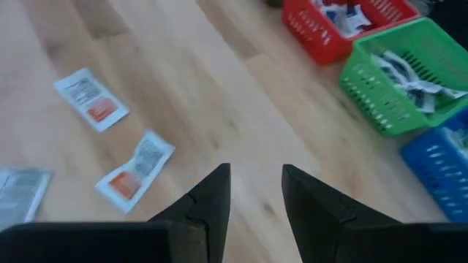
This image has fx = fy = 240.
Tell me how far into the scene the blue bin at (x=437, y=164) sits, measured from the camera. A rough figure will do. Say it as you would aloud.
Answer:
twenty-three centimetres
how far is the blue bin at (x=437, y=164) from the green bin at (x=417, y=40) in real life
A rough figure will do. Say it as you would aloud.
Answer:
eighteen centimetres
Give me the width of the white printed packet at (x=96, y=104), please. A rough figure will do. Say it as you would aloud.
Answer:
three centimetres
